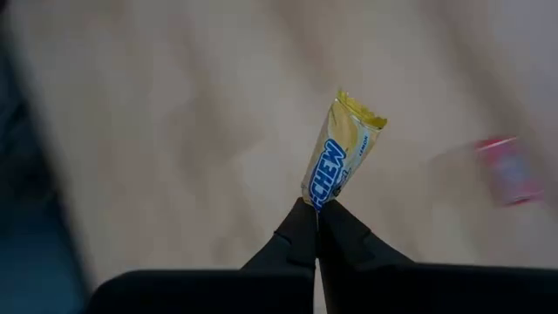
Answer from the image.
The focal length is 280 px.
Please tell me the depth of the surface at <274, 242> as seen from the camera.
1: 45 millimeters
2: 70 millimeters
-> 2: 70 millimeters
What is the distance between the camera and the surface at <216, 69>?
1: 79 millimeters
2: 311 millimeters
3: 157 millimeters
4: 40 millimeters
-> 2: 311 millimeters
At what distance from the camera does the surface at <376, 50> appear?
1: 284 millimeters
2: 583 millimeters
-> 1: 284 millimeters
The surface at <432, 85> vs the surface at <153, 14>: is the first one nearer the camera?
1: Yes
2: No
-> 1: Yes
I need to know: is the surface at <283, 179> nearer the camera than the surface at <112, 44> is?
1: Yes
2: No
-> 1: Yes
